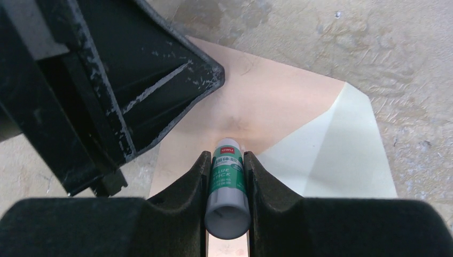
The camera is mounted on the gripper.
The glue stick at (x=227, y=217) has a width of 1.7 centimetres.
